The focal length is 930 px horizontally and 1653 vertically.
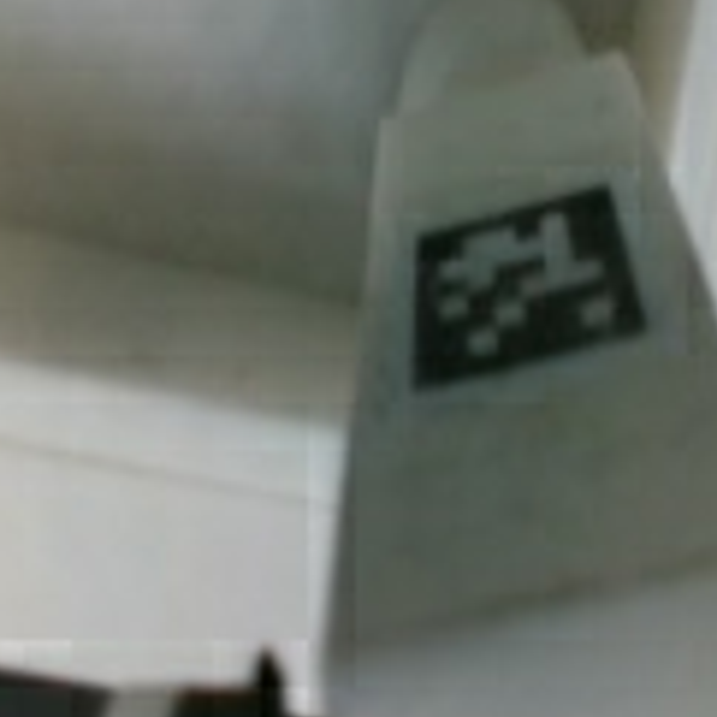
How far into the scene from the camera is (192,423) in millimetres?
137

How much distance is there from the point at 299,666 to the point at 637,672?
82 millimetres

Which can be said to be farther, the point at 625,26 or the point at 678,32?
the point at 625,26

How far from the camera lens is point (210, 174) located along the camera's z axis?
0.506 feet

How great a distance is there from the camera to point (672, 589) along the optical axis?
0.065 m

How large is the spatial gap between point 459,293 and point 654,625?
23 mm

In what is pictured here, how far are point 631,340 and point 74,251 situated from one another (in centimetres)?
10.8

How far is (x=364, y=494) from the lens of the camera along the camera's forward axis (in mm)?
79

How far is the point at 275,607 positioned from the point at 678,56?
73mm

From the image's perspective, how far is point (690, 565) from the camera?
6.3 centimetres

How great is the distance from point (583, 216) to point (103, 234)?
0.096m

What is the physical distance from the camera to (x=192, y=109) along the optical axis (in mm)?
152

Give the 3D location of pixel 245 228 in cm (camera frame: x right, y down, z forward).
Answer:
(-1.8, -1.2, 15.6)

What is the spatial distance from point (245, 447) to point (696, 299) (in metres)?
0.079

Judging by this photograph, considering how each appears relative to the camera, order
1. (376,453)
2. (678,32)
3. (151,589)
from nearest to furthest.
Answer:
1. (376,453)
2. (678,32)
3. (151,589)

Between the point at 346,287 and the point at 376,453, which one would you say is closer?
the point at 376,453

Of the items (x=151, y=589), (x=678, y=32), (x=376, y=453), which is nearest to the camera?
(x=376, y=453)

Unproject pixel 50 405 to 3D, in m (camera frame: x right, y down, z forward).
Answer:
(-0.042, 0.003, 0.136)

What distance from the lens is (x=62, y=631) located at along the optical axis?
0.144 meters

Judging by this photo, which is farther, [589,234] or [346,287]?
[346,287]

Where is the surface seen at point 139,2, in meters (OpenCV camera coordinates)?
(-0.034, -0.031, 0.148)

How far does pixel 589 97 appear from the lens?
95mm

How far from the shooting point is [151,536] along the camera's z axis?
140 millimetres
